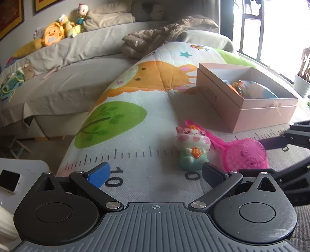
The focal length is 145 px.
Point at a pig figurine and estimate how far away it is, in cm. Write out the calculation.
Position in the image: (192, 147)
Endpoints: (177, 149), (210, 147)
Size in pixels = √((210 − 177)² + (149 − 147)²) = 33 px
Physical size ≈ 4.3 cm
Depth = focal length × physical size ÷ size in pixels = 145 × 4.3 ÷ 33 = 18.9 cm
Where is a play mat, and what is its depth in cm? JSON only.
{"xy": [135, 120], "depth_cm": 26.5}
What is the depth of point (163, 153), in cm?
20.4
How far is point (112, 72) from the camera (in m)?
0.737
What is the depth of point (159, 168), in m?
0.186
